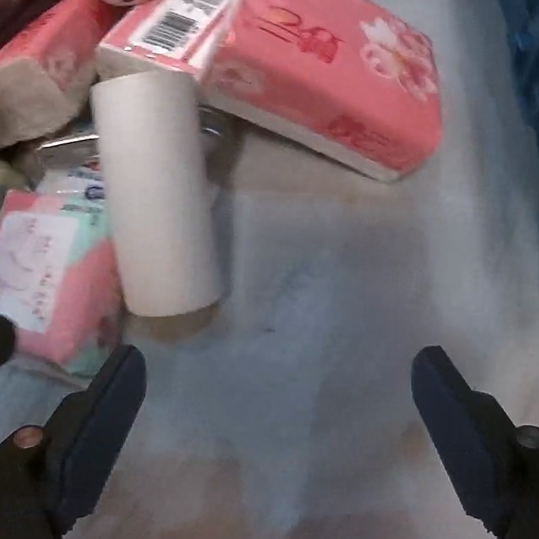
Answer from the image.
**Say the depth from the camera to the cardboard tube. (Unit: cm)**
15.3 centimetres

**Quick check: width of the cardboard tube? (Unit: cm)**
4.1 centimetres

